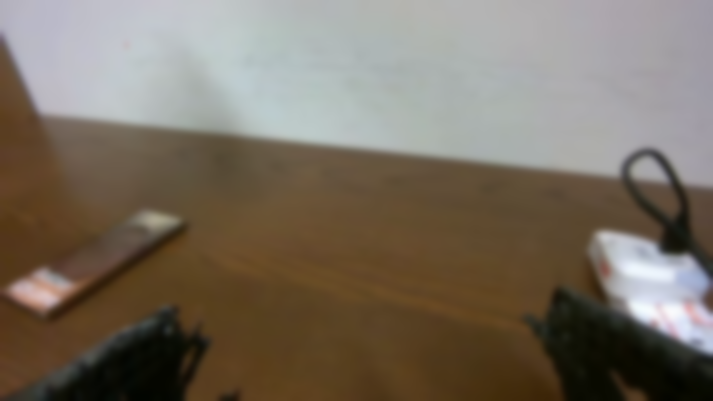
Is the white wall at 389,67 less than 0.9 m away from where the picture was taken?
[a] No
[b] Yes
[b] Yes
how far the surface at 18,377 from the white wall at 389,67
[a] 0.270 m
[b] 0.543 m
[b] 0.543 m
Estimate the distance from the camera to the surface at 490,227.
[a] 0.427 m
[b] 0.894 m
[a] 0.427 m
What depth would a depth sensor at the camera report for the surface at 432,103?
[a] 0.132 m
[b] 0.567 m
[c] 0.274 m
[b] 0.567 m
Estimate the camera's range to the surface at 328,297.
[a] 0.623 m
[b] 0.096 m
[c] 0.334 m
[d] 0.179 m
[c] 0.334 m
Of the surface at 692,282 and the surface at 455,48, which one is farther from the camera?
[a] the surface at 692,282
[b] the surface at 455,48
[b] the surface at 455,48
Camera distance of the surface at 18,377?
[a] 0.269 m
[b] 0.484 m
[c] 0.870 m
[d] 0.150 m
[a] 0.269 m
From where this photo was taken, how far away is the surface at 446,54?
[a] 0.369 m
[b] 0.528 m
[b] 0.528 m
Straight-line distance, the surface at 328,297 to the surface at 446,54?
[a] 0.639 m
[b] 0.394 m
[b] 0.394 m
